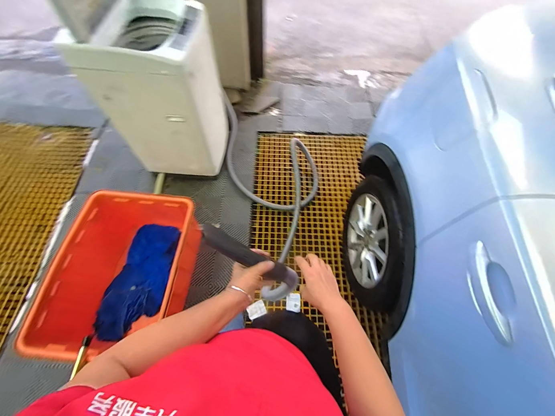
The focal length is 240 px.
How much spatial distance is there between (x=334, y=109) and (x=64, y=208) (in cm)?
216.8

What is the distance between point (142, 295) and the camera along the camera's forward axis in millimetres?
1287

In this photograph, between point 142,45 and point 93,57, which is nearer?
point 93,57

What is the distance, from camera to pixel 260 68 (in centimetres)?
209.6

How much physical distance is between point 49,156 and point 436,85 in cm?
240.3

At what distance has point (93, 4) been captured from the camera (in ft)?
3.210

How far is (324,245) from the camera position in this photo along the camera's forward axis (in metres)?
1.593

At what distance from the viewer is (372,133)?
122.8 centimetres

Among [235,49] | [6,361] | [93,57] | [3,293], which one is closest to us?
[93,57]

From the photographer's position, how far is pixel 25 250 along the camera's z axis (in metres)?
1.411

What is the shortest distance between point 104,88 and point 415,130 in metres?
1.384

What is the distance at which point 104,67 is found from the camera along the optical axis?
1041mm

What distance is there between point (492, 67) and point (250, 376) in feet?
3.974

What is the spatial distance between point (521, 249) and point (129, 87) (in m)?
1.540

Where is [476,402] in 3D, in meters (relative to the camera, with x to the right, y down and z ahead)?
(0.498, 0.487, 0.600)

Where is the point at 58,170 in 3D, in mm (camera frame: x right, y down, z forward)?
(-1544, -265, 1692)

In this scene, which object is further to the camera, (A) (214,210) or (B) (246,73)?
(B) (246,73)

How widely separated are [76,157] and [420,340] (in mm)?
2295

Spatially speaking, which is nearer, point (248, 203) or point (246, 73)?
point (248, 203)

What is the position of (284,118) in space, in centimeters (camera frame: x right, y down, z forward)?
(5.7, -77.4, 208.0)

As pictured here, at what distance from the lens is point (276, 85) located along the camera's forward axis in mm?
2164

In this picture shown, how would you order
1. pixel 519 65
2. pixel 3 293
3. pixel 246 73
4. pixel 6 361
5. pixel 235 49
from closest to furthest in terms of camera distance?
1. pixel 519 65
2. pixel 6 361
3. pixel 3 293
4. pixel 235 49
5. pixel 246 73

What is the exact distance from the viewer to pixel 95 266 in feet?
4.216
